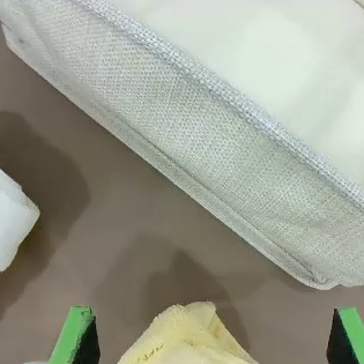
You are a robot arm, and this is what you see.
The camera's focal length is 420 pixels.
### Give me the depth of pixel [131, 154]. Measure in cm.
24.9 centimeters.

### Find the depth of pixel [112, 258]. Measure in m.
0.239 meters.

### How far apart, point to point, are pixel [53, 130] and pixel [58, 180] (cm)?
3.2 centimeters.

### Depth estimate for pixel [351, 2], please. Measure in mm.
284 millimeters.

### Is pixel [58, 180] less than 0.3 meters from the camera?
Yep.

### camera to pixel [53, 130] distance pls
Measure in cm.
24.8 centimeters.

